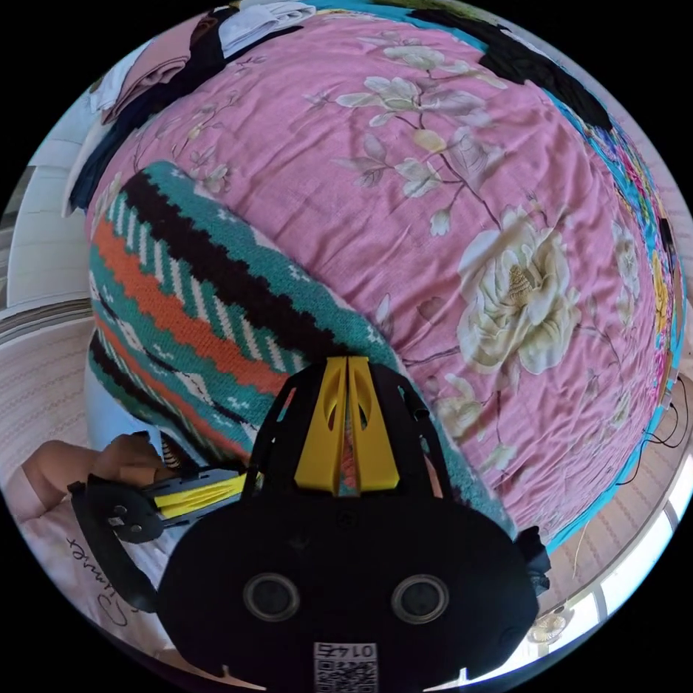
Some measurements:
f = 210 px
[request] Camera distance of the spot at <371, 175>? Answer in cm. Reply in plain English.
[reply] Looking through the camera, the spot at <371, 175> is about 13.7 centimetres away.
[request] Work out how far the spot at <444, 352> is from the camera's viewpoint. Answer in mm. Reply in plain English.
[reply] Relative to the camera, the spot at <444, 352> sits at a depth of 160 millimetres.
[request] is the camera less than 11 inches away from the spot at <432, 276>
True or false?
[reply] True.
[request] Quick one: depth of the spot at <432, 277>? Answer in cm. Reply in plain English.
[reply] The camera sees the spot at <432, 277> at a depth of 15.2 centimetres.
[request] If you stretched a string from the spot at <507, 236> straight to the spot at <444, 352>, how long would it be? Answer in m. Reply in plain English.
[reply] The distance of the spot at <507, 236> from the spot at <444, 352> is about 0.123 metres.
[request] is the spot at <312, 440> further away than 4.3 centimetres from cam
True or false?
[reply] True.
